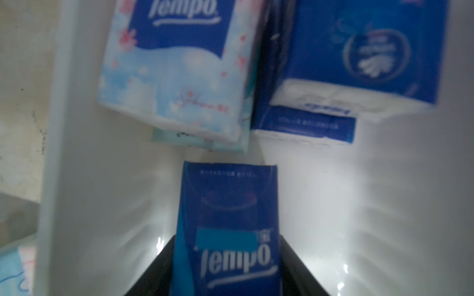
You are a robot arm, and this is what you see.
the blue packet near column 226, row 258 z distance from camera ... 66 millimeters
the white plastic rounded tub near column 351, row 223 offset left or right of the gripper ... 85 millimeters to the right
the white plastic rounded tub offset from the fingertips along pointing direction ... 19 millimeters
